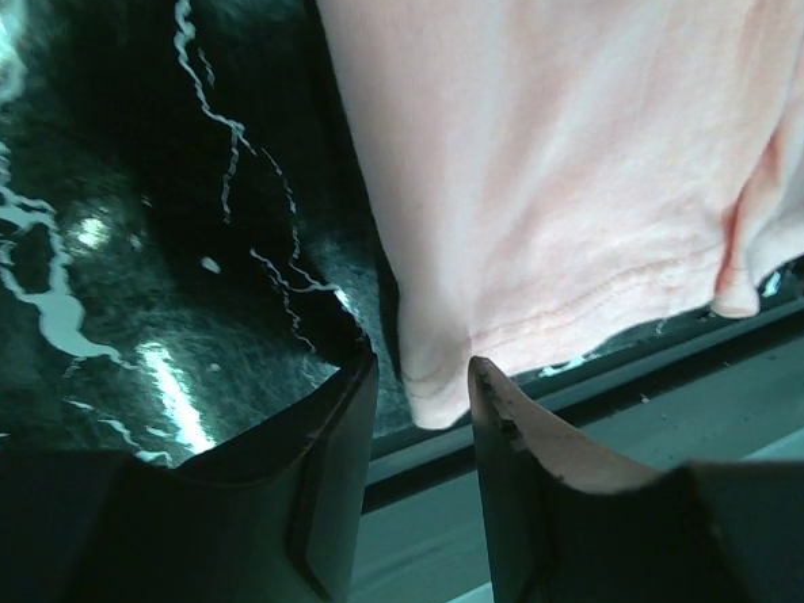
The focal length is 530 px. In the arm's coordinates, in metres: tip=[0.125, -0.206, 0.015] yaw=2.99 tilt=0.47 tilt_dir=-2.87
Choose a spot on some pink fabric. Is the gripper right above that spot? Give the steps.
Pink fabric: at (595, 149)
Where the gripper would land: (418, 368)
Error right in the picture ≈ 0.051 m
Error up in the picture ≈ 0.054 m
Picture right, in the arm's axes = (cos(yaw), sin(yaw)) = (cos(2.99), sin(2.99)) = (-0.989, 0.151)
Picture up, in the arm's axes = (-sin(yaw), cos(yaw)) = (-0.151, -0.989)
Move = error right * picture right + error up * picture up = 0.051 * (-0.989, 0.151) + 0.054 * (-0.151, -0.989) = (-0.059, -0.046) m
Goal = tip + move = (0.125, -0.206) + (-0.059, -0.046) = (0.066, -0.252) m
Length of the move = sqrt((-0.059)^2 + (-0.046)^2) = 0.075 m
Lined up (within 0.02 m)? 0.075 >= 0.02, so no
